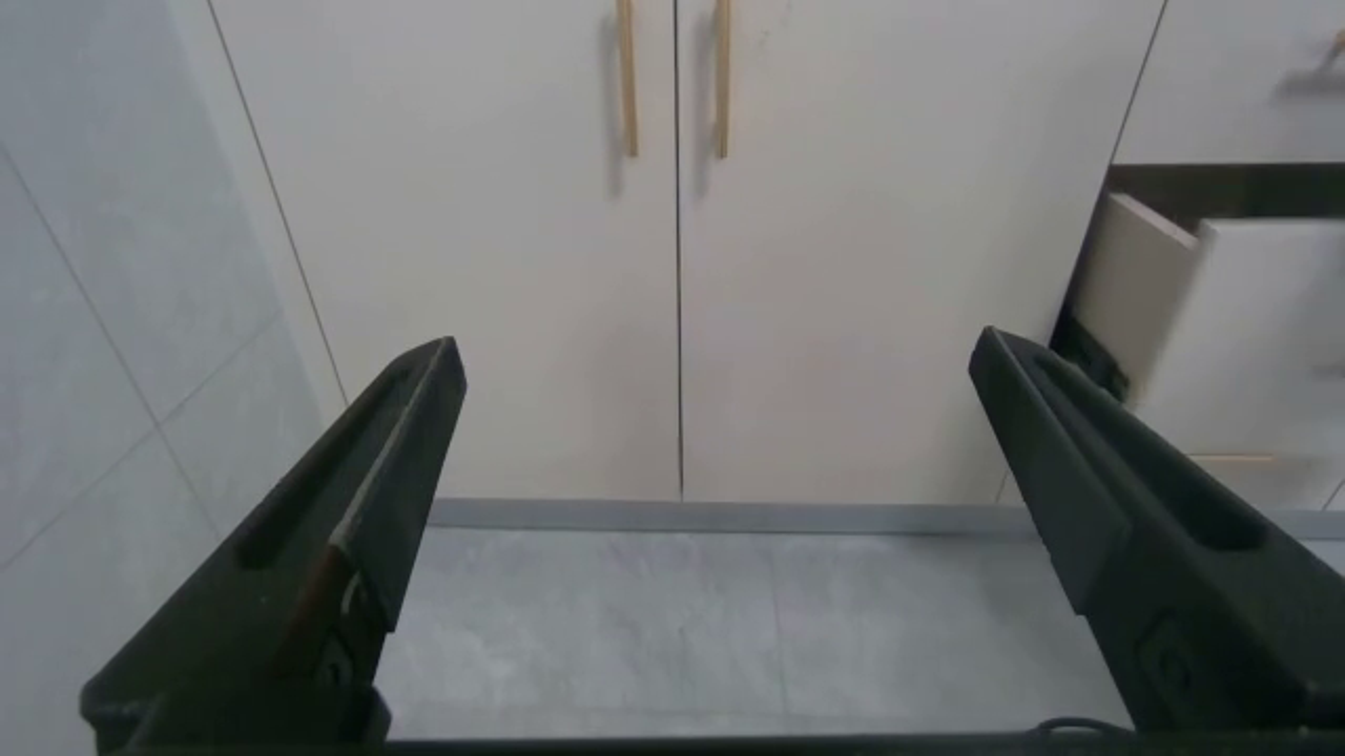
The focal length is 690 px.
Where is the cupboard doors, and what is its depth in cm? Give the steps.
Position in the image: (665, 232)
Endpoints: (295, 249), (675, 249)
Size in pixels = 675 − 295 = 380 px
Actual size ≈ 38.9 cm
Distance = focal length × actual size ÷ size in pixels = 690 × 38.9 ÷ 380 = 70.6 cm
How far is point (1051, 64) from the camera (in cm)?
59.0
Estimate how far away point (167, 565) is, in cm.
58.8
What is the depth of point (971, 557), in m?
0.95
